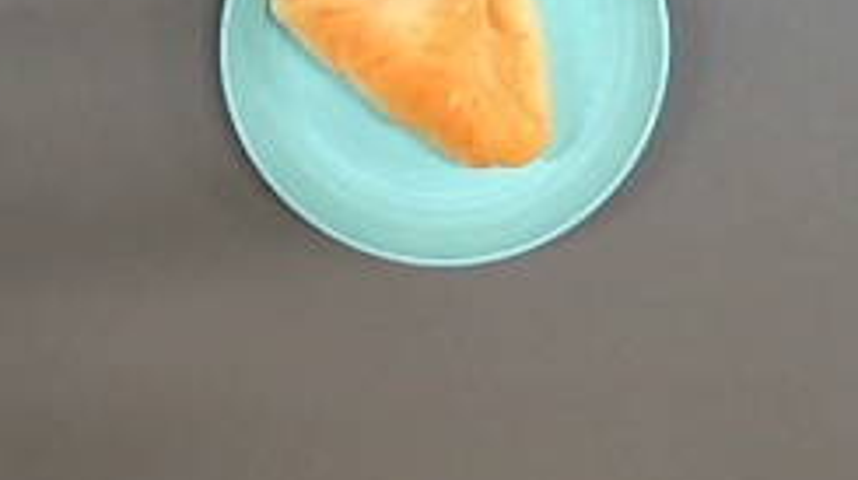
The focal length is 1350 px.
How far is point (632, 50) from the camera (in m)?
0.61
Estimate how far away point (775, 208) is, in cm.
63.9
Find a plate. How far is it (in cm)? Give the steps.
Pixel: (323, 145)
Edge pixels: (222, 47), (667, 47)
Size in pixels = 667 − 222 = 445 px
True size ≈ 20.0 cm
Distance = focal length × true size ÷ size in pixels = 1350 × 20.0 ÷ 445 = 60.7 cm
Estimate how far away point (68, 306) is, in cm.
65.2
